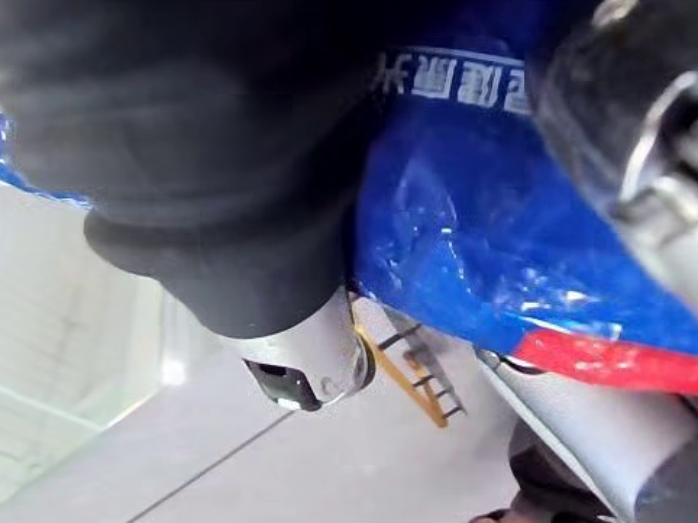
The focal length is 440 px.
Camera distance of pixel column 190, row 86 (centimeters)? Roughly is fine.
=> About 5 cm.
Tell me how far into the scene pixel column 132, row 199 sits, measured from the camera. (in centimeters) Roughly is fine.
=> About 7 cm.
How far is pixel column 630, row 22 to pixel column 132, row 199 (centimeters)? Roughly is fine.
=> About 7 cm.
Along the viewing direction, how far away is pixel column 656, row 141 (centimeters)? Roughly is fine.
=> About 5 cm.
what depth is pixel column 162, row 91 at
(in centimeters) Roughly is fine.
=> About 5 cm.
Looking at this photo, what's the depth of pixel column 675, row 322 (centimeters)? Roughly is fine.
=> About 7 cm.
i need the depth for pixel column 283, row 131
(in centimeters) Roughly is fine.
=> About 6 cm.
